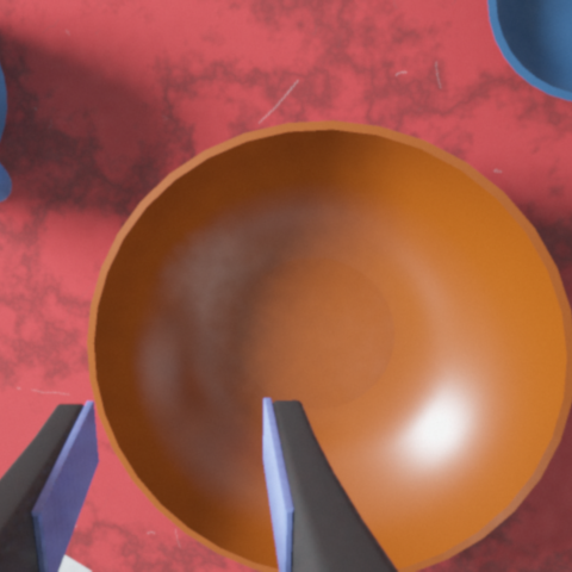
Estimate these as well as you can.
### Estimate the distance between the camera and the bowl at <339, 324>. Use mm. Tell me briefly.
Roughly 249 millimetres from the viewpoint.

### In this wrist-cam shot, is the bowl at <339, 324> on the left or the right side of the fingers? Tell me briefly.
right

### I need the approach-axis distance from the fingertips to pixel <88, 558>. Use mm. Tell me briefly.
I'd say 150 millimetres.

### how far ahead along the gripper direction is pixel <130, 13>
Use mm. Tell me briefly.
171 millimetres from the fingertips.

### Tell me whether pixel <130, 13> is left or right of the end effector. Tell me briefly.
Hmm, left.

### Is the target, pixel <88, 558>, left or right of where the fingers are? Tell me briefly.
Left, that's it.

